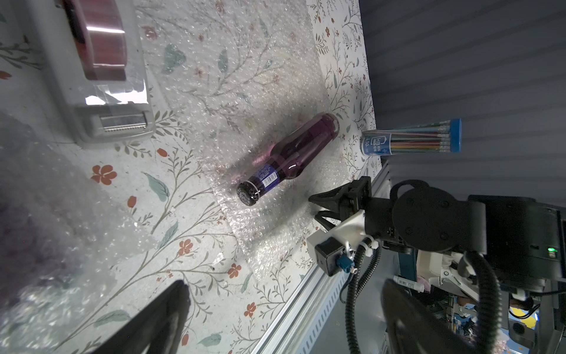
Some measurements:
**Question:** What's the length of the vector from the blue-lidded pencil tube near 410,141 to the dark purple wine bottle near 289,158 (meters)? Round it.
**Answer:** 0.36

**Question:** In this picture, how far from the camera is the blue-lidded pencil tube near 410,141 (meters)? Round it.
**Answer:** 0.46

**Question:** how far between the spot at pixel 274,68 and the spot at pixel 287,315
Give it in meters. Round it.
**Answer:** 0.37

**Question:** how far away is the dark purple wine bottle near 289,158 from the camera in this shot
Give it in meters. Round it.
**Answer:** 0.26

